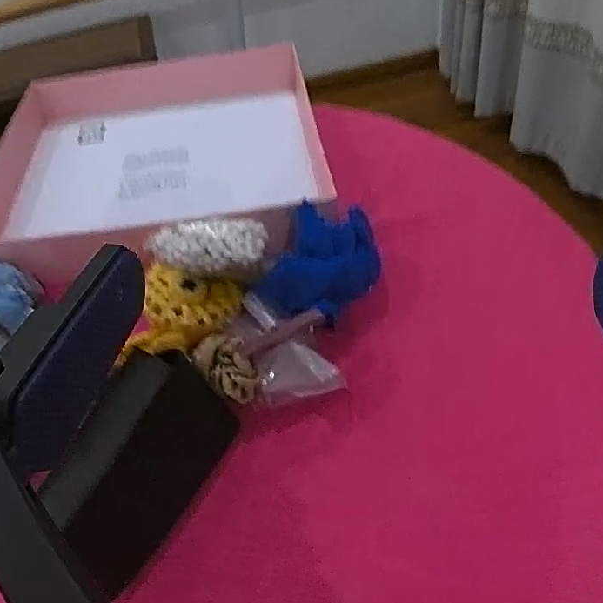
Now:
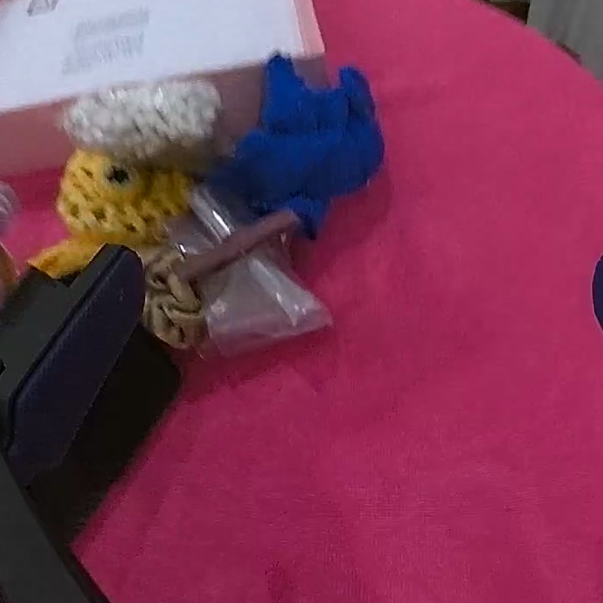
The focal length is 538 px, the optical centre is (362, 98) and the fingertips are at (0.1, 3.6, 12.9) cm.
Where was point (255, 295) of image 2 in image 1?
[294, 366]
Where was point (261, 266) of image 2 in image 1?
[298, 347]
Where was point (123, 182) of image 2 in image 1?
[193, 289]
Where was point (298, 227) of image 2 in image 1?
[322, 321]
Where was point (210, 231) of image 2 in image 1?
[260, 324]
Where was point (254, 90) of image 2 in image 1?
[285, 224]
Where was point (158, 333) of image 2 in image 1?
[227, 392]
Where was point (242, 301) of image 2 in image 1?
[285, 370]
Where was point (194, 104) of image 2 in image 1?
[250, 237]
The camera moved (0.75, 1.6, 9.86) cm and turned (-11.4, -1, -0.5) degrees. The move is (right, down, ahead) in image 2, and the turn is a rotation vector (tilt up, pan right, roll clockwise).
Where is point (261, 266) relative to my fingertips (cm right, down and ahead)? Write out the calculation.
Same point in image 1: (298, 347)
Lens distortion: large, but it mostly cancels out here
Corrected for the turn = (298, 347) rotated by (11.4, 1, 0.5) degrees = (310, 226)
Parallax in x = 310 - 261 = 49 px
Pixels from centre = 310 - 362 = -52 px
Depth = (focal length * move right - pixels from centre * move ahead) / parallax = (538 * 0.75 - (-52) * 9.86) / 49 = (403.5 - (-512.72)) / 49 = 916.22 / 49 = 18.7 cm
Right of the camera ~ -3.7 cm
Down from the camera ~ 6.1 cm
Offset = (right, down, depth) - fingertips = (-3.7, 6.1, 18.7) - (0.1, 3.6, 12.9) = (-3.8, 2.5, 5.8) cm
Between the fingers? no
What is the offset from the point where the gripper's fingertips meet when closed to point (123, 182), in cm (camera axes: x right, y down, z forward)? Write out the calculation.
Same point in image 1: (193, 289)
Lens distortion: large, but it mostly cancels out here
Corrected for the turn = (193, 289) rotated by (11.4, 1, 0.5) degrees = (210, 173)
Parallax in x = 210 - 123 = 87 px
Pixels from centre = 210 - 362 = -152 px
Depth = (focal length * move right - pixels from centre * move ahead) / parallax = (538 * 0.75 - (-152) * 9.86) / 87 = (403.5 - (-1498.72)) / 87 = 1902.22 / 87 = 21.9 cm
Right of the camera ~ -10.5 cm
Down from the camera ~ 3.7 cm
Offset = (right, down, depth) - fingertips = (-10.5, 3.7, 21.9) - (0.1, 3.6, 12.9) = (-10.6, 0.1, 9.0) cm
Between the fingers? no
